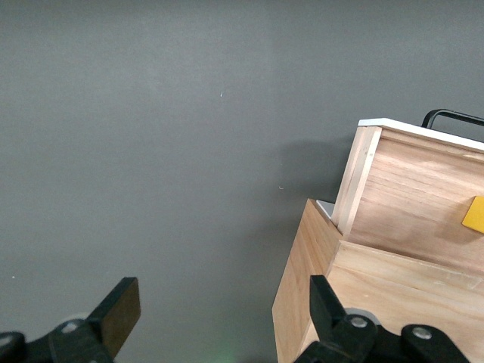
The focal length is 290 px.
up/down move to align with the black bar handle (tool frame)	up 5.5 inches
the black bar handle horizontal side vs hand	right
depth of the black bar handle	15.5 inches
